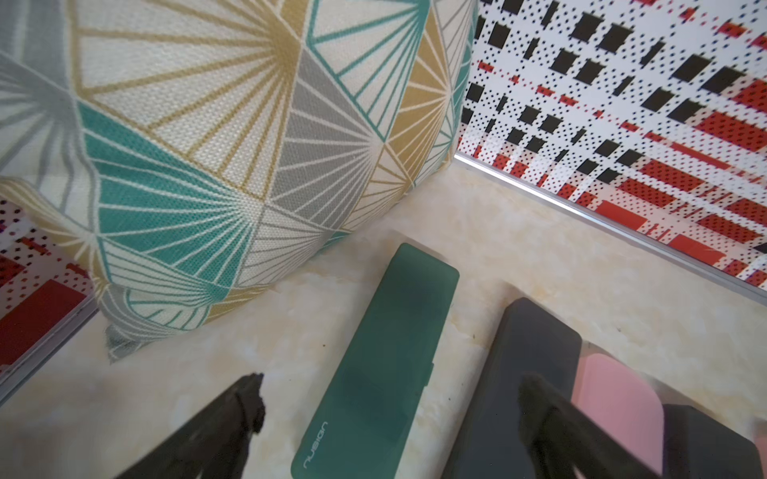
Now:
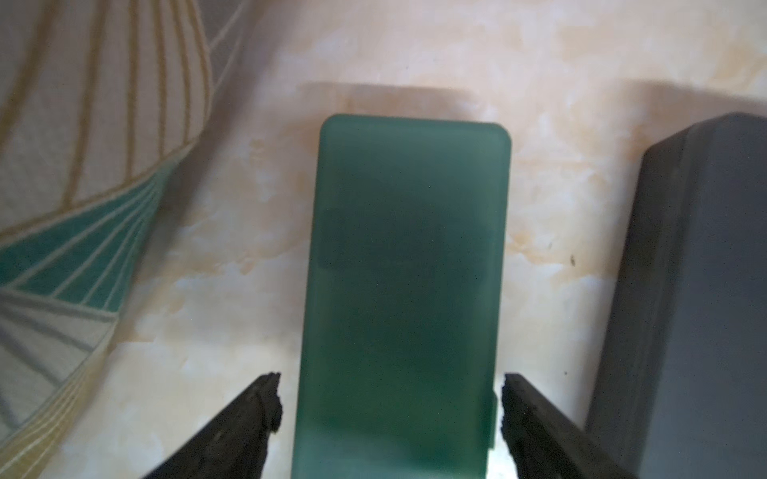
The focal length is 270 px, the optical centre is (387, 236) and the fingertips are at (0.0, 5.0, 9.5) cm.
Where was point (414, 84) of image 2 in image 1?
[430, 247]
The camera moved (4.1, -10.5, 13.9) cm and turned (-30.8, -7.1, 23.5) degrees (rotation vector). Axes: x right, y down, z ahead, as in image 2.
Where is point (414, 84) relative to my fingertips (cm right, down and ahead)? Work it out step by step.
Match in image 1: (430, 247)
Lens distortion: small
With the camera's turn undone = (430, 247) rotated by (30.8, 7.1, -23.5) degrees = (442, 61)
Parallax in x = 442 − 414 = 28 px
Pixels from centre = 442 − 387 = 55 px
Depth = (focal length × move right − pixels from centre × move ahead) ÷ parallax = (270 × 4.1 − 55 × 13.9) ÷ 28 = (1107 − 764.5) ÷ 28 = 342.5 ÷ 28 = 12.2 cm
Right of the camera ≈ 1.2 cm
Down from the camera ≈ -6.4 cm
From the fingertips = (right, down, depth) − fingertips = (1.2, -6.4, 12.2) − (0.0, 5.0, 9.5) = (1.2, -11.4, 2.7) cm
Is that point where the fingertips would close? no
